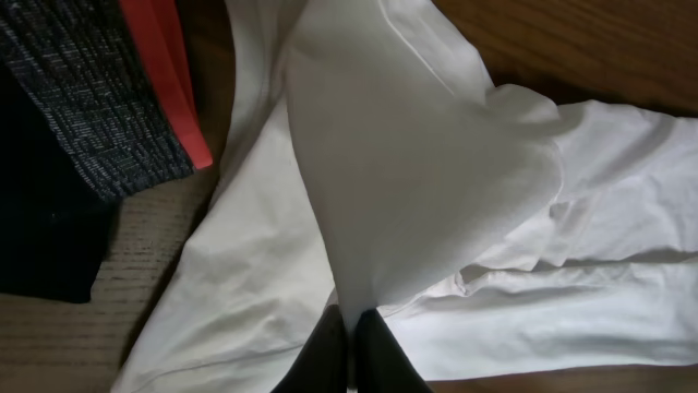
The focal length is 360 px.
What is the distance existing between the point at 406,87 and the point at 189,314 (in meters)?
0.175

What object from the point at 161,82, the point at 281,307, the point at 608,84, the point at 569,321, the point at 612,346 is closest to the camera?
the point at 161,82

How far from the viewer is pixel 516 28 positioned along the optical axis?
248 mm

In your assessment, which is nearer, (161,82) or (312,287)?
(161,82)

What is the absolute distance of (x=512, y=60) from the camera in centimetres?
25.2

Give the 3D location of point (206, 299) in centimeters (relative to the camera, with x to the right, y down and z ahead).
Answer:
(-7.8, 5.5, 19.0)

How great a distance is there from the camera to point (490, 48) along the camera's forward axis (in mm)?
244

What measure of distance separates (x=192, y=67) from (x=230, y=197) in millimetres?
71

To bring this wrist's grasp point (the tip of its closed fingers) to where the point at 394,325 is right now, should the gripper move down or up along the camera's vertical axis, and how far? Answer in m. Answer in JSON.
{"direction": "down", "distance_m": 0.061}

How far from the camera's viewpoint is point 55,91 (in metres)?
0.110

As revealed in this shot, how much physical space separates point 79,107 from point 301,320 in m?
0.170

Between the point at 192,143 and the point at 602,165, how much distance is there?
30.9 centimetres

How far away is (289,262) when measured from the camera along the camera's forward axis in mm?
212

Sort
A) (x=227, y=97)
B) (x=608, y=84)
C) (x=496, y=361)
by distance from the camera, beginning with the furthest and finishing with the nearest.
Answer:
1. (x=496, y=361)
2. (x=608, y=84)
3. (x=227, y=97)

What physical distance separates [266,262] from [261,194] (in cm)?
4.0

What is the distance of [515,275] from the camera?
30.0cm

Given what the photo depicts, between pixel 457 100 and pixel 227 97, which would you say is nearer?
pixel 227 97

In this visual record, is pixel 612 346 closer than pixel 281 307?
No

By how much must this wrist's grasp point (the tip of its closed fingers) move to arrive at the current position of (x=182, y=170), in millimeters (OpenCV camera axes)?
(-70, -45, 53)

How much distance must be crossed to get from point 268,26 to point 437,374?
0.284 metres

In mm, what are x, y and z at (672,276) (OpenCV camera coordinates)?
(352, 87, 385)

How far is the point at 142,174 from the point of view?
0.139 meters

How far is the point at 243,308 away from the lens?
20.9 centimetres

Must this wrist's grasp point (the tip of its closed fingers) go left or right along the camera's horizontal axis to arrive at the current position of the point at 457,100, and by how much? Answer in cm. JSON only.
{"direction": "right", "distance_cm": 6.8}

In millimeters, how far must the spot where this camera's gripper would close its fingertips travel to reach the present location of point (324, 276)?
131

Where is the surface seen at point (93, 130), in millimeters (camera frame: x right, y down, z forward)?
(-89, -23, 121)

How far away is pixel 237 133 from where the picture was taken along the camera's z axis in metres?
0.198
